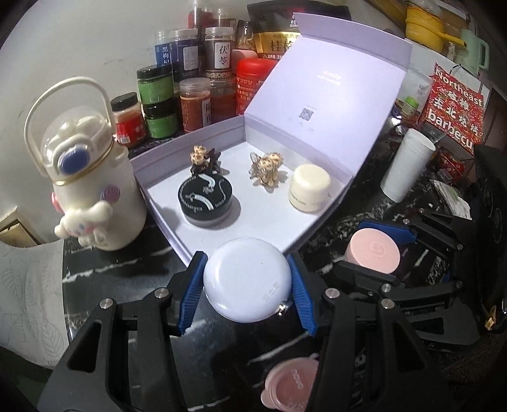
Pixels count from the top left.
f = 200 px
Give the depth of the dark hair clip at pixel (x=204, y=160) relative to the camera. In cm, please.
Roughly 26.9 centimeters from the viewpoint.
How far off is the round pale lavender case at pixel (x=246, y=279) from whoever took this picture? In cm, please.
Somewhere near 9.5 centimeters.
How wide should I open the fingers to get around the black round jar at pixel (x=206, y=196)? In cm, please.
I'd put it at 6.3 centimeters.
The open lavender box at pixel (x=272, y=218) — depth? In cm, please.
Looks like 25.3 centimeters.
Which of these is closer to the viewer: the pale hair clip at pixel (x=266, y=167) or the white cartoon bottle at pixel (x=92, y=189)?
The white cartoon bottle.
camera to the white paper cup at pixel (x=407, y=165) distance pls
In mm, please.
Somewhere near 246 millimeters.
